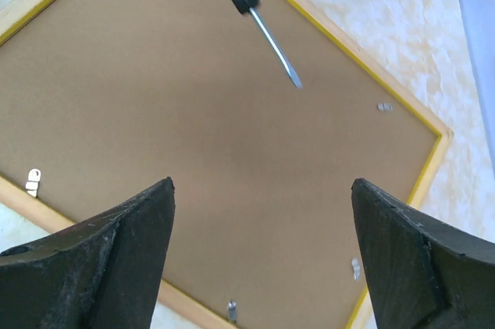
(1) fingertips to the small metal clip @ (229,306) under 51 cm? Answer yes or no.
Solution: Yes
